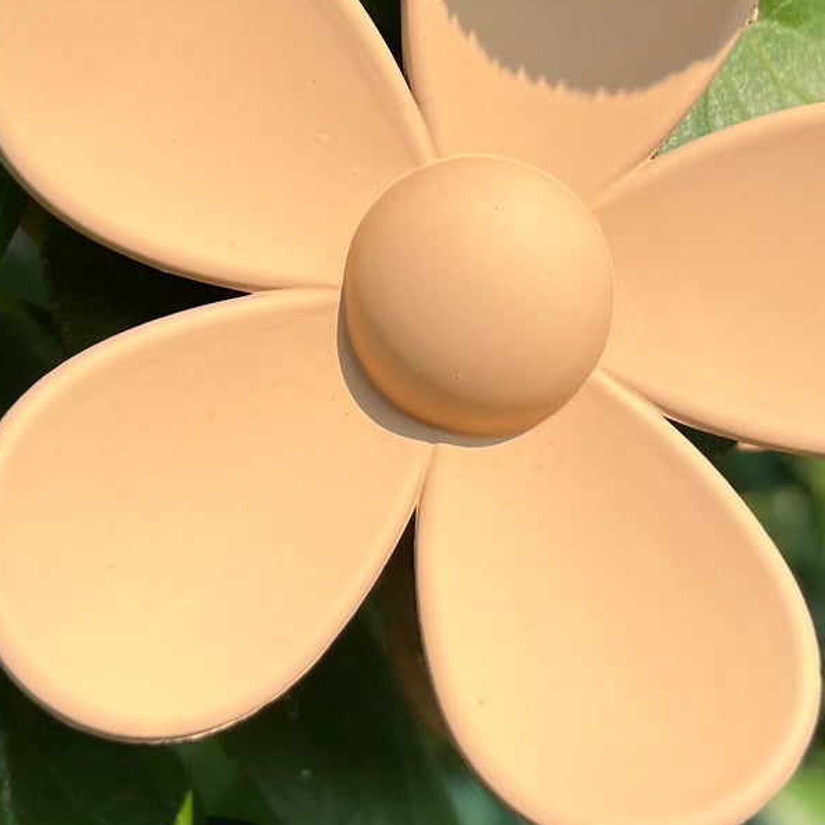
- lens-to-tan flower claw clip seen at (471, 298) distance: 169 millimeters
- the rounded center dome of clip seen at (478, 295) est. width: 18 millimeters
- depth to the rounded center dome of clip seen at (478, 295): 169 millimeters
